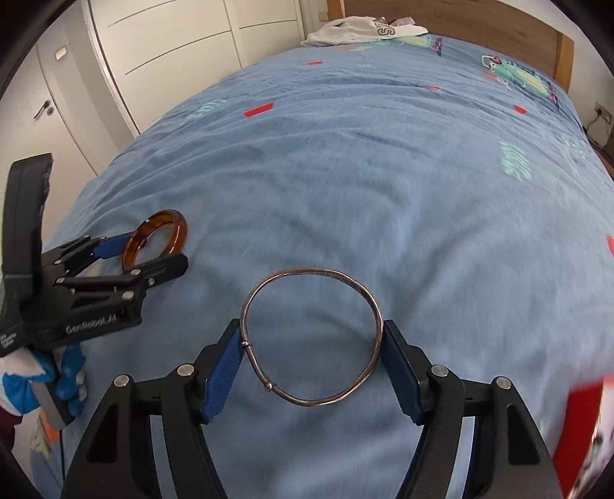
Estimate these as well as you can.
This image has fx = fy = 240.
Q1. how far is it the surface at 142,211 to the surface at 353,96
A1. 31.9 centimetres.

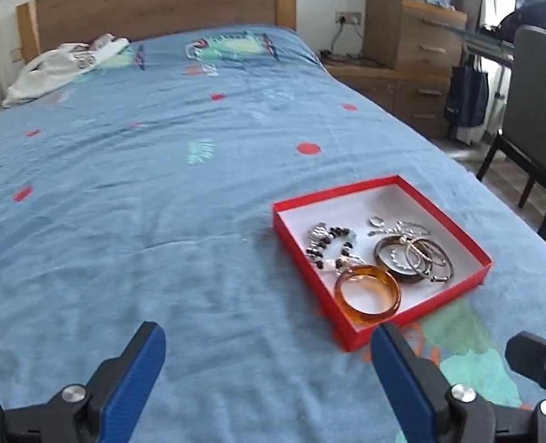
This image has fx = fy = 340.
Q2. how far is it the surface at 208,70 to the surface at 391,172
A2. 86.7 centimetres.

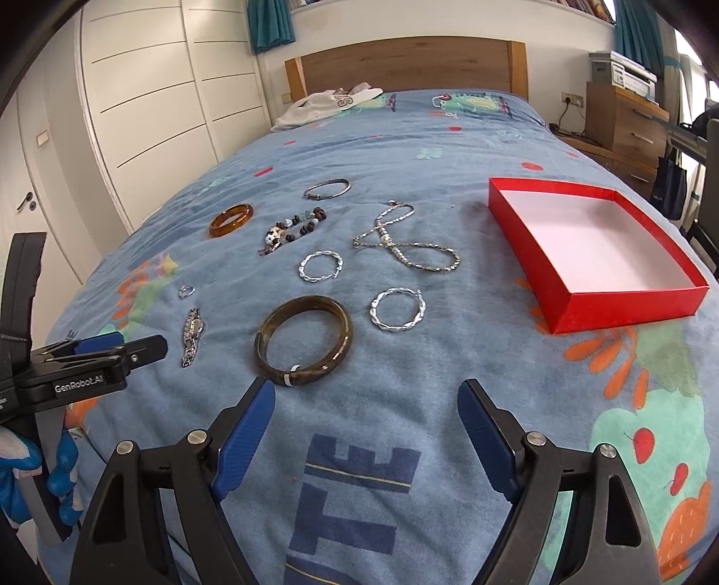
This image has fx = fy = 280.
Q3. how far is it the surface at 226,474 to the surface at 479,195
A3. 36.0 centimetres.

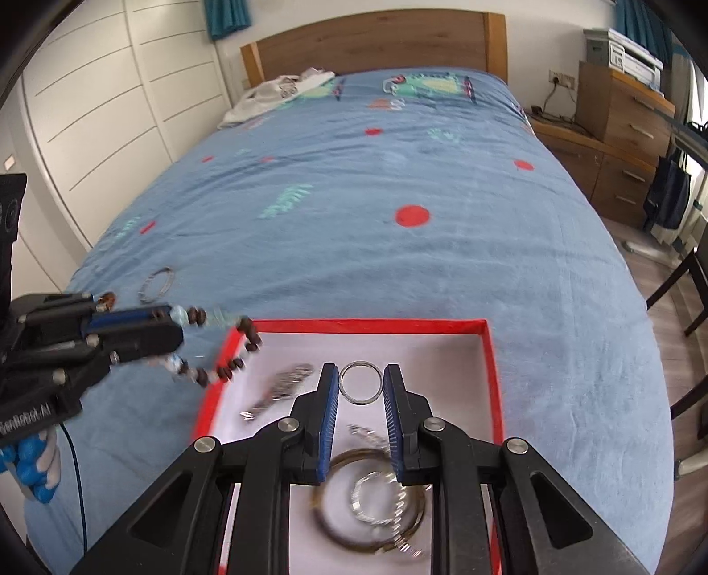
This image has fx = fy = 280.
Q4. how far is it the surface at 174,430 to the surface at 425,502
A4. 21.5 centimetres.

